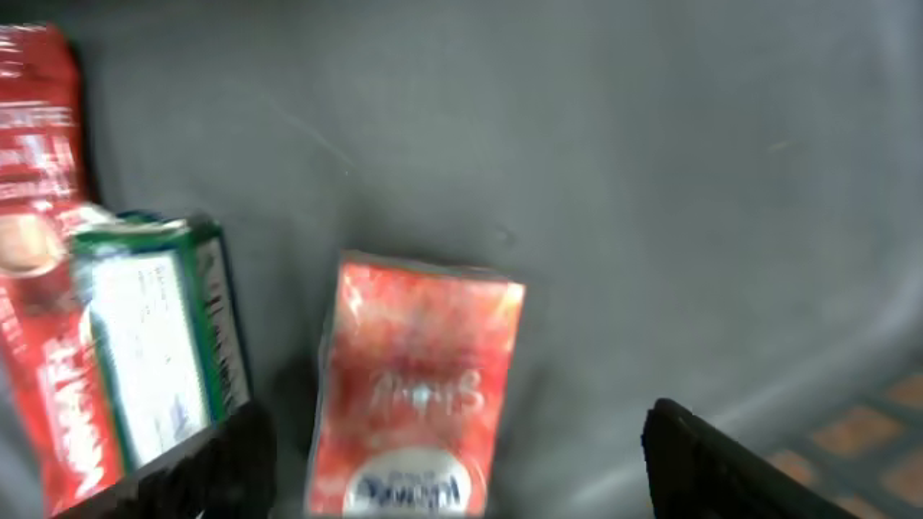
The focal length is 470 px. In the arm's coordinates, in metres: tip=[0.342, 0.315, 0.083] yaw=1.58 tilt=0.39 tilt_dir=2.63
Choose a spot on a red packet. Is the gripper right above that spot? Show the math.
Red packet: pixel (411, 389)
Spot straight below the gripper: (441, 385)
Error right in the image ≈ -0.007 m
Error up in the image ≈ -0.001 m
Image right, in the arm's axes = (cos(yaw), sin(yaw)) = (cos(1.58), sin(1.58)) = (-0.009, 1.000)
Image up, in the arm's axes = (-sin(yaw), cos(yaw)) = (-1.000, -0.009)
Move = error right * image right + error up * image up = -0.007 * (-0.009, 1.000) + (-0.001) * (-1.000, -0.009) = (0.001, -0.007) m
Goal = tip + move = (0.342, 0.315) + (0.001, -0.007) = (0.343, 0.308) m
Distance to move = sqrt(0.001^2 + (-0.007)^2) = 0.007 m
Lined up (within 0.02 m)? 0.007 < 0.02, so yes
